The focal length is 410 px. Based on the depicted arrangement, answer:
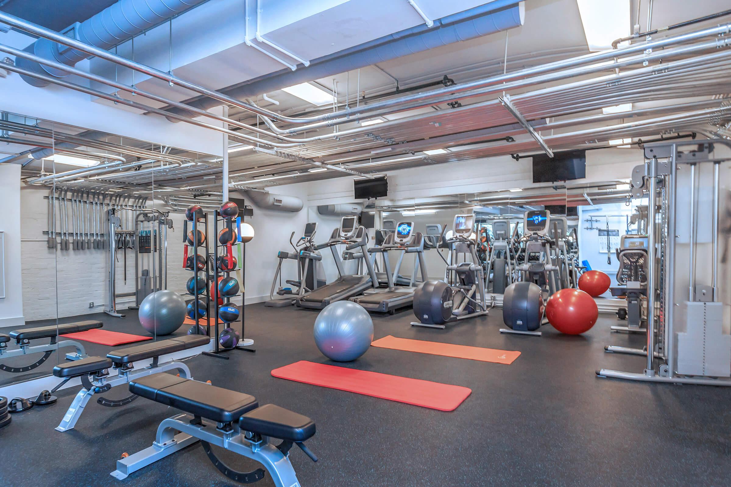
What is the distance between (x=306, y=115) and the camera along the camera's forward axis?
21.1 ft

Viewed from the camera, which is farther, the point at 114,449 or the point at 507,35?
the point at 507,35

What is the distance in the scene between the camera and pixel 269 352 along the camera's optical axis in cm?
493

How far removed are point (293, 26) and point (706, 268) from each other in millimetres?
4158

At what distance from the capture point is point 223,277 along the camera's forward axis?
5.11m

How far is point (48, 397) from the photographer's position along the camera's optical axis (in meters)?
3.38

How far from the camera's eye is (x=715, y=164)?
12.4 ft

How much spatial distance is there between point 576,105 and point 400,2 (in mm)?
2921

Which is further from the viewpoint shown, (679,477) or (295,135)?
(295,135)

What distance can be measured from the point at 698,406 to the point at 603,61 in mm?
3540

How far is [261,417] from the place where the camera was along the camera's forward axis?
2043 millimetres

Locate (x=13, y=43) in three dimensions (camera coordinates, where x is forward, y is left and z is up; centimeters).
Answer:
(363, 309, 175)

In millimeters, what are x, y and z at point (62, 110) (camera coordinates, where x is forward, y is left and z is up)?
(3822, 2793, 1231)

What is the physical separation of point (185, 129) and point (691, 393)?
572 cm

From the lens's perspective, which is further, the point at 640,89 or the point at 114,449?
the point at 640,89

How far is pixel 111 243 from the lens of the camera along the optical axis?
4.47 metres

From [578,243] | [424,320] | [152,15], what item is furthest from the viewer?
[578,243]

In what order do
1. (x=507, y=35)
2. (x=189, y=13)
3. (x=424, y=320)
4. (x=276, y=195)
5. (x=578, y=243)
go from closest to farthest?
(x=189, y=13) < (x=507, y=35) < (x=424, y=320) < (x=578, y=243) < (x=276, y=195)

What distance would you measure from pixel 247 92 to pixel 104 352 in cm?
312

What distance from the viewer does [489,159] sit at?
8305 mm

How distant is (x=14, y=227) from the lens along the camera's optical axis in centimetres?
354

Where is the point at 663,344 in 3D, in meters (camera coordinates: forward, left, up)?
(4.25, -3.05, -1.04)

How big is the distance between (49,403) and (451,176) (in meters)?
7.39
